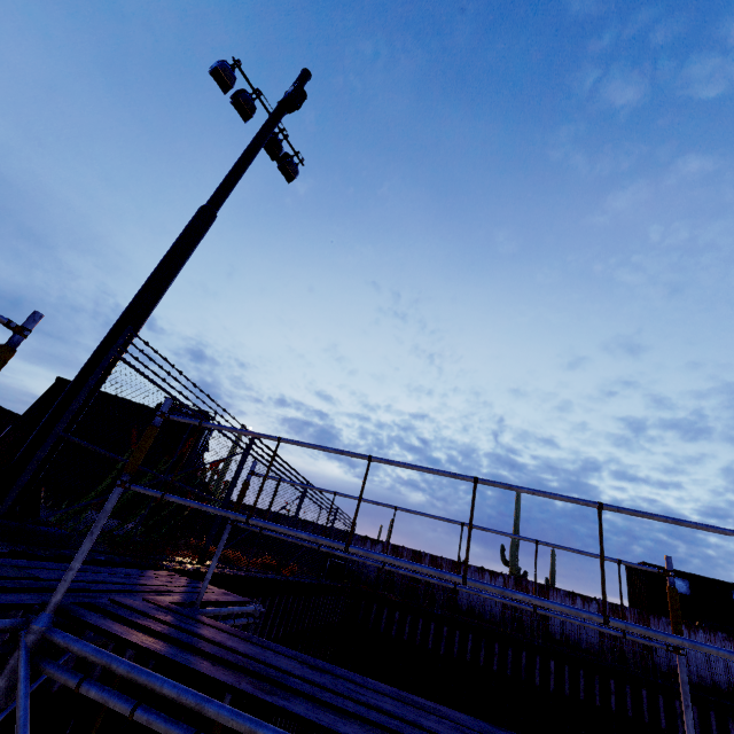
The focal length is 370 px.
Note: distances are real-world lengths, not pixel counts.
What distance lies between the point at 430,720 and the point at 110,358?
16.4 ft

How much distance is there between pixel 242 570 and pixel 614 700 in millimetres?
14469

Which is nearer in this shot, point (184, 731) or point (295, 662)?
point (184, 731)

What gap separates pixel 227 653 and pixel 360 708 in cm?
90

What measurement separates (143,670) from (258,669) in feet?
2.20

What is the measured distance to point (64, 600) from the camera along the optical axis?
2418 mm

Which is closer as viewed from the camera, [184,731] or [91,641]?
[184,731]

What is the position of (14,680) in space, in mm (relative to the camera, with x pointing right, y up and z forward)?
(-1834, -1631, 1908)

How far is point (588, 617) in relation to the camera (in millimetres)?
1658

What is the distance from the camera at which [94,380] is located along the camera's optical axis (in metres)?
4.56

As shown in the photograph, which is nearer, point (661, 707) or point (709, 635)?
point (661, 707)

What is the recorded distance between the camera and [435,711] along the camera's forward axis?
2.43 m

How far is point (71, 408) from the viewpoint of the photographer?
14.3 feet

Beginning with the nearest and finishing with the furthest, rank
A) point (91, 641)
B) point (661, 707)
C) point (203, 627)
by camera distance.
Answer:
point (91, 641), point (203, 627), point (661, 707)

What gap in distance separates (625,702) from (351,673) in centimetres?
1684

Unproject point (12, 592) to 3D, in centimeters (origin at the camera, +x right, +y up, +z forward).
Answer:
(-232, -147, 240)

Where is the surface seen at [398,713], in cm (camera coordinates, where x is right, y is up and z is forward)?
(19, -205, 216)

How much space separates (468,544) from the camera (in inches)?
74.6

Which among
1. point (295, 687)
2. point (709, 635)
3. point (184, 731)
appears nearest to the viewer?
point (184, 731)

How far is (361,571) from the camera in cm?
1878

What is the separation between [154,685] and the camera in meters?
1.80

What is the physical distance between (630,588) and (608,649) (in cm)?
872

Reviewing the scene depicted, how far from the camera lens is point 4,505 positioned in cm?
383
